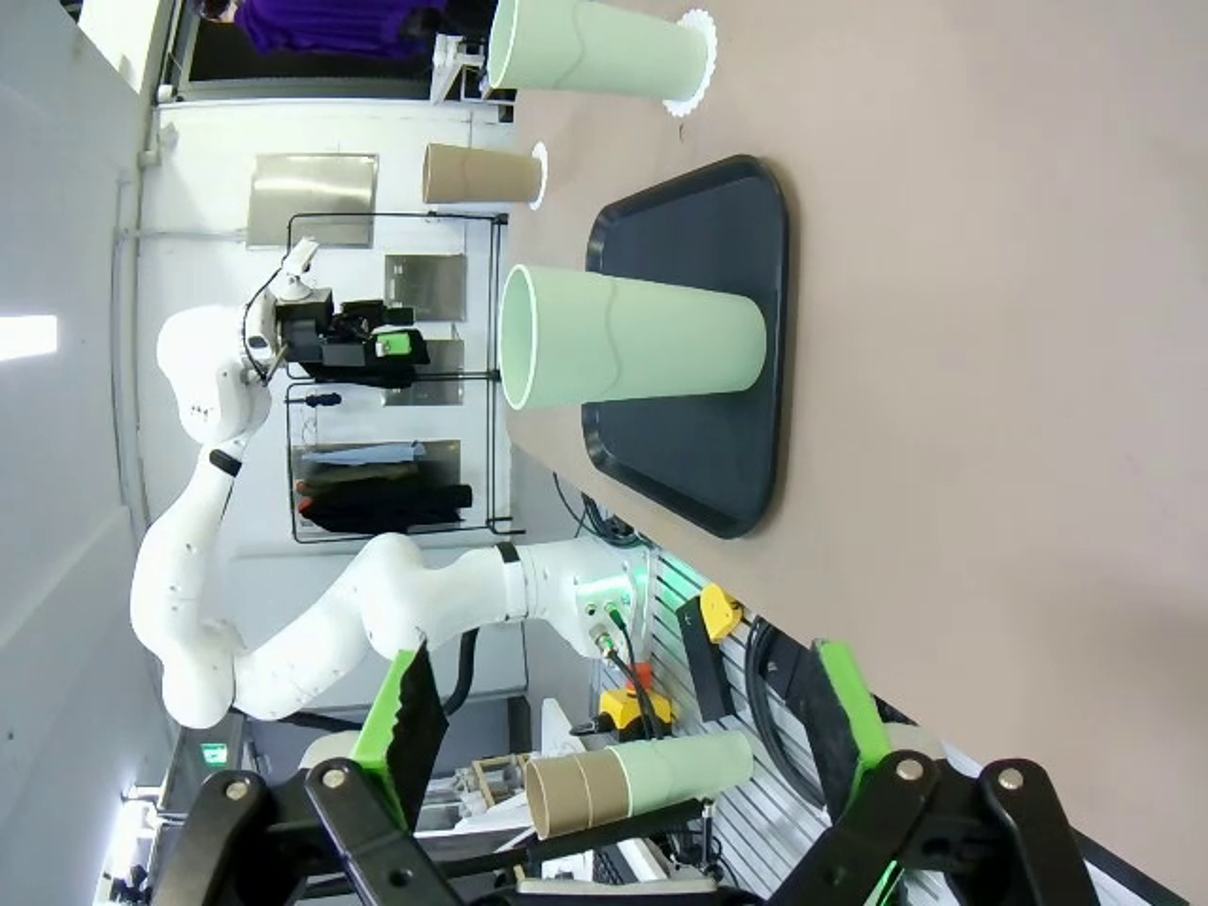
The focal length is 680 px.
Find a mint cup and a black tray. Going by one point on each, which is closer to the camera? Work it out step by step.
Mint cup: pixel (586, 338), depth ≈ 37.4 cm
Black tray: pixel (710, 227), depth ≈ 48.3 cm
Comparison: 37.4 < 48.3
Closer: mint cup
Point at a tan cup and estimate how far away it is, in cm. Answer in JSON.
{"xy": [459, 174], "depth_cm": 83.1}
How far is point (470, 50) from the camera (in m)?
2.606
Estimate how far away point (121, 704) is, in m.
2.966
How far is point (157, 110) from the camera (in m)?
3.192
